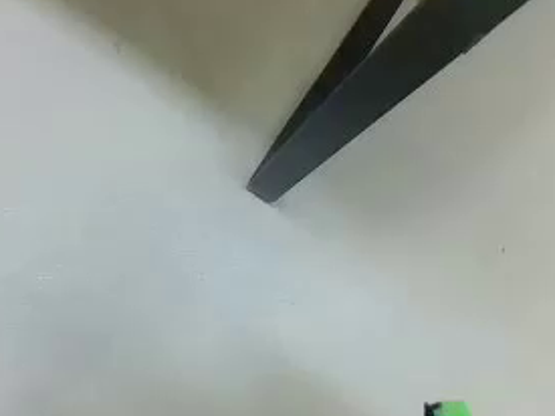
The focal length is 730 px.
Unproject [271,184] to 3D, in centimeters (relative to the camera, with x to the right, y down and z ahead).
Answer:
(-0.2, -0.8, 24.2)

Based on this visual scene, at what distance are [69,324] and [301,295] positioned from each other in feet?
0.27

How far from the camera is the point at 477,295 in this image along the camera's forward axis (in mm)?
273

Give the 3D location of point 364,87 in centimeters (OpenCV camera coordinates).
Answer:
(1.8, -2.4, 14.7)

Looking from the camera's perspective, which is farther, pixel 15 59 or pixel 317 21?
pixel 317 21

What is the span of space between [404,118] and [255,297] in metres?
0.09

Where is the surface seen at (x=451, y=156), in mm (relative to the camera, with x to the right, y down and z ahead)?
(68, -20, 280)

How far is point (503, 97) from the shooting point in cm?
29.0

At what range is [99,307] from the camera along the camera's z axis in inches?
9.56

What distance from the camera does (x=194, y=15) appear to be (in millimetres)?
267

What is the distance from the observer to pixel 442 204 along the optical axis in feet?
0.91

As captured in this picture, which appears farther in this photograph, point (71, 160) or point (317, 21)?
point (317, 21)

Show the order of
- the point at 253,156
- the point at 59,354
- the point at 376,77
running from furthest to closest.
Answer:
the point at 253,156, the point at 59,354, the point at 376,77

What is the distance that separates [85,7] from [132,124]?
49 mm

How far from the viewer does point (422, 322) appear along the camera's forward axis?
0.27 m

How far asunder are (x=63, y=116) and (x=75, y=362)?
0.286ft

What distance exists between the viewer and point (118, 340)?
24.2 cm

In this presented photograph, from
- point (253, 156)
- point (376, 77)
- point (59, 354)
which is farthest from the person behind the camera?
point (253, 156)

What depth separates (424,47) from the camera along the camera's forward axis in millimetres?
122

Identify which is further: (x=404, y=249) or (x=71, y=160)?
(x=404, y=249)

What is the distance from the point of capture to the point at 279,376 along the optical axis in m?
0.25

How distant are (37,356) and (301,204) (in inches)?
4.26

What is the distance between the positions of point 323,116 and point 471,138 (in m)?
0.13
